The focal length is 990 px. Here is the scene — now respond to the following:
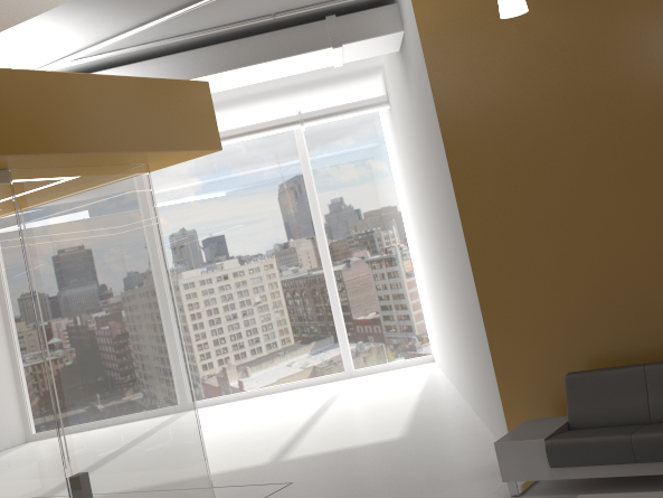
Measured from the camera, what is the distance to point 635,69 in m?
7.91

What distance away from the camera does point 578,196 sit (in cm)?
823

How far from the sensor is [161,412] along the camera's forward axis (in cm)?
899

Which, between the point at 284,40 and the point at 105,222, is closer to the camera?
the point at 105,222

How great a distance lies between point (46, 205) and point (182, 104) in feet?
5.75

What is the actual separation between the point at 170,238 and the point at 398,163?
14.3 ft

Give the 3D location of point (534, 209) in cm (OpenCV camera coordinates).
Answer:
(169, -33, 843)

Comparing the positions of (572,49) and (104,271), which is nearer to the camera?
(572,49)

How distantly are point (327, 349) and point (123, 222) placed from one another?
8299 mm

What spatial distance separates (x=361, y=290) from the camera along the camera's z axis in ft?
55.3

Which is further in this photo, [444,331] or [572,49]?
[444,331]

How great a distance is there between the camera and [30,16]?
6474mm

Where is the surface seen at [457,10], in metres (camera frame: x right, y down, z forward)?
(1.09, -2.06, 8.58)

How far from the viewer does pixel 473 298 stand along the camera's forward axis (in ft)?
29.9

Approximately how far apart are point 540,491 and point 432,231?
4.62 m

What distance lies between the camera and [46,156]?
7711 mm

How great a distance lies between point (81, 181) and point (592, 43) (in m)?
4.46

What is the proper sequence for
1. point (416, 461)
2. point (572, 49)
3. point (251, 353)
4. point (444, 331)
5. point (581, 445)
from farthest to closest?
point (251, 353), point (444, 331), point (416, 461), point (572, 49), point (581, 445)

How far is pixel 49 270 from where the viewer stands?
8143mm

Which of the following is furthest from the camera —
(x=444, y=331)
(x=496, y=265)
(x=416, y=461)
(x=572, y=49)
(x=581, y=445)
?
(x=444, y=331)

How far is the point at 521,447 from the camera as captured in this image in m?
7.59

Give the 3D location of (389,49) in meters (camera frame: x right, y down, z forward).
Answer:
(0.63, -2.16, 10.75)

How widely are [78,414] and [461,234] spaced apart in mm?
3664
